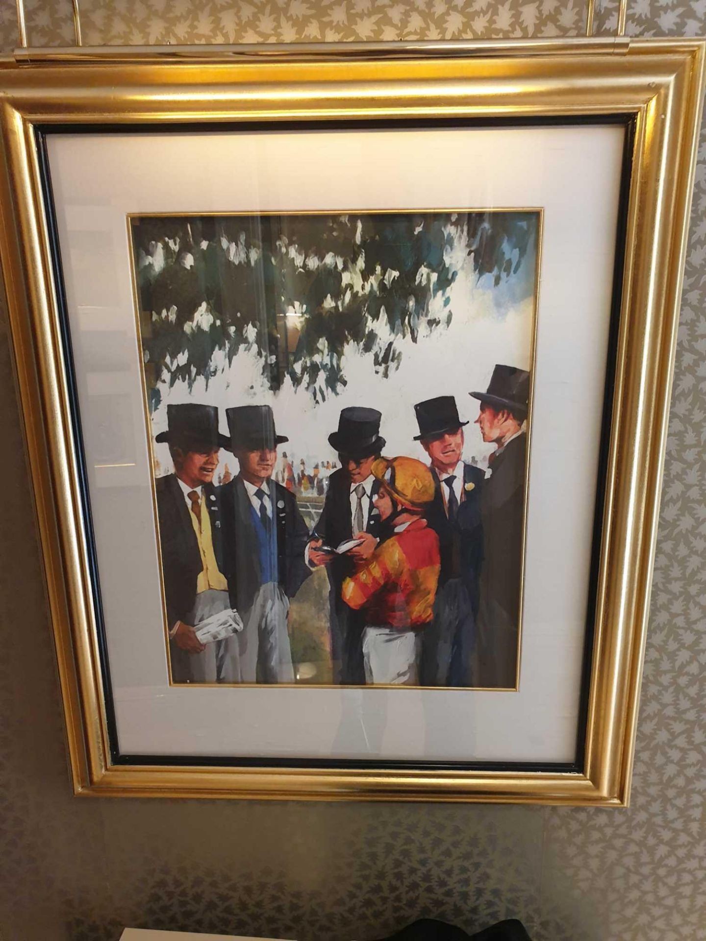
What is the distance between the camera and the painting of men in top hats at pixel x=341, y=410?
686 mm
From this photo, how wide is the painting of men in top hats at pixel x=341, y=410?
370 mm
